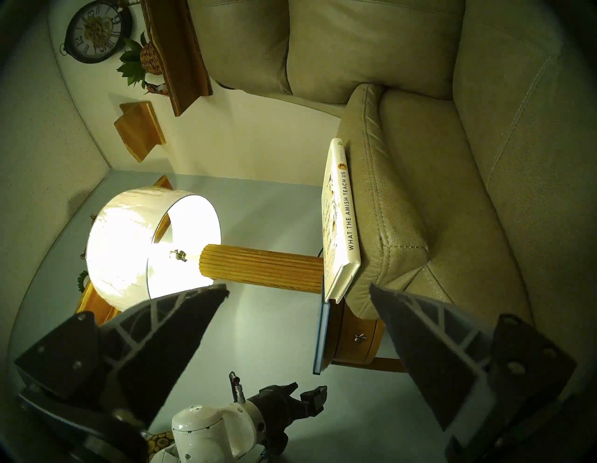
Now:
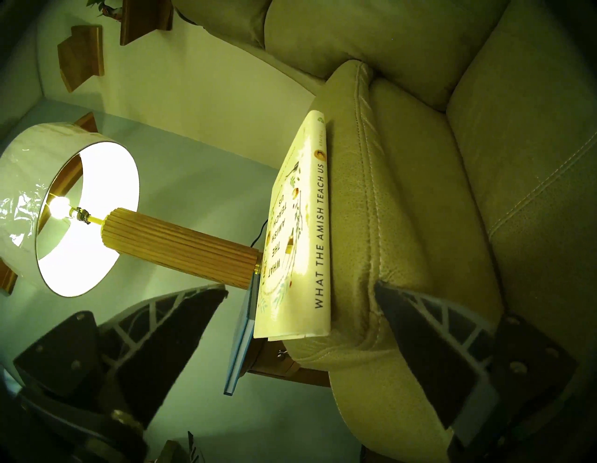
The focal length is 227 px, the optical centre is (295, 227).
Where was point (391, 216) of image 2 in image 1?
[387, 191]
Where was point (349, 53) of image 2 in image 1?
[357, 80]
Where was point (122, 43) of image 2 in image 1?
[177, 115]
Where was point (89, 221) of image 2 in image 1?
[186, 259]
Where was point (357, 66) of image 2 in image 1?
[364, 90]
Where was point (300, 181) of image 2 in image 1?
[333, 186]
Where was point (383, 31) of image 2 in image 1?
[377, 55]
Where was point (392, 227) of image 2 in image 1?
[388, 196]
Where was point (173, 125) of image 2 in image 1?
[234, 172]
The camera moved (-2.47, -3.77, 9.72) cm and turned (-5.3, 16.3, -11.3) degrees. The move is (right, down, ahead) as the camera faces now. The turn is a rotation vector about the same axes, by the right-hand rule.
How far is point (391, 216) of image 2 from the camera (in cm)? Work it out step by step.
In image 1: (387, 191)
Lens distortion: small
With the camera's turn undone = (387, 191) rotated by (5.3, -16.3, 11.3) degrees = (326, 184)
Shift in x = 326 - 391 = -65 px
Pixels from centre = 326 - 295 = 31 px
Depth = (focal length * move right - pixels from centre * move ahead) / shift = (227 * (-2.47) - 31 * 9.72) / (-65) = (-560.69 - 301.32) / (-65) = -862.01 / (-65) = 13.3 cm
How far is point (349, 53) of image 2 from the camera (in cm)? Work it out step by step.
In image 1: (357, 80)
Lens distortion: too large to triangulate
Estimated depth ~ 34.6 cm
